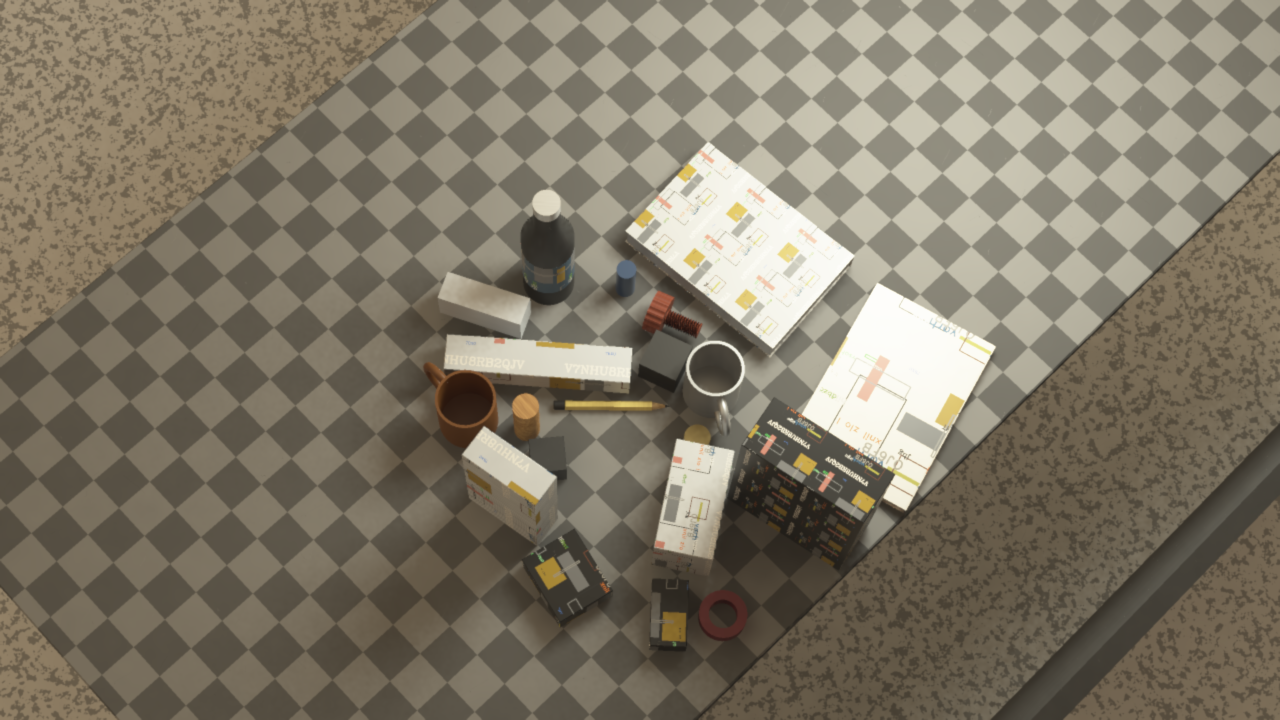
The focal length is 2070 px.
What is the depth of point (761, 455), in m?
2.135
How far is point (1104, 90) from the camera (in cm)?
252.1
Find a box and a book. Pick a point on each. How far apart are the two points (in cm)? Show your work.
Box: at (669, 615), depth ≈ 226.4 cm
Book: at (739, 249), depth ≈ 240.2 cm
Offset in the image plane ≈ 41.7 cm
Depth offset = 240.2 - 226.4 = 13.8 cm
Distance = sqrt(offset in the image plane^2 + depth offset^2) = sqrt(41.7^2 + 13.8^2) = 43.9 cm
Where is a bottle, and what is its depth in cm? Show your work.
Location: (547, 251)
Edges: (521, 247), (574, 247)
Span in pixels = 574 - 521 = 53 px
Actual span ≈ 5.8 cm
Distance = focal length * actual span / span in pixels = 2070 * 5.8 / 53 = 226.5 cm
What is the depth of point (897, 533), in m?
3.040
